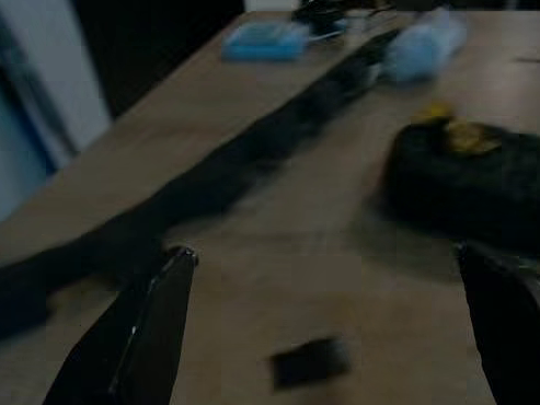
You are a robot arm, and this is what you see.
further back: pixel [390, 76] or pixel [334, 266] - pixel [390, 76]
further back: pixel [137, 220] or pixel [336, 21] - pixel [336, 21]
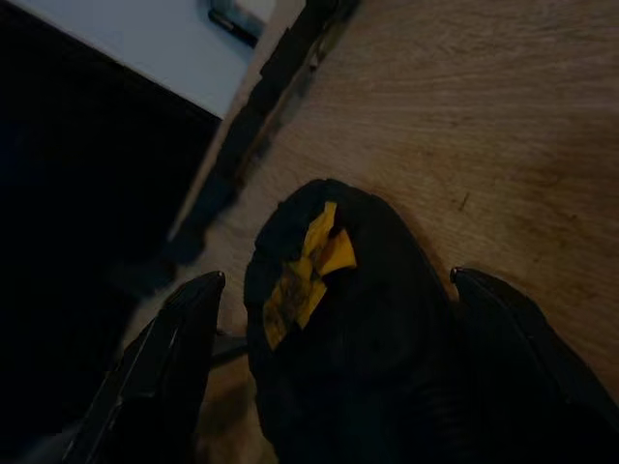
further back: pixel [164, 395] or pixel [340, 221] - pixel [340, 221]
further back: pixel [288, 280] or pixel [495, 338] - pixel [288, 280]
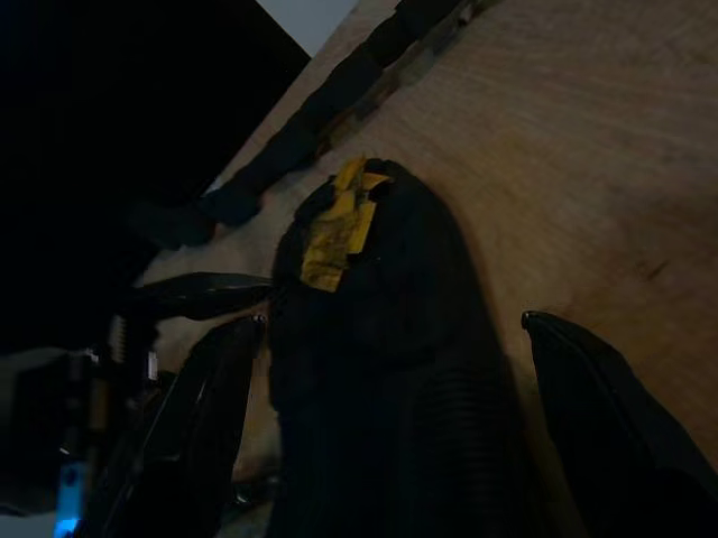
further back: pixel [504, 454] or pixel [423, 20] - pixel [423, 20]
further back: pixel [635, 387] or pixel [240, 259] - pixel [240, 259]
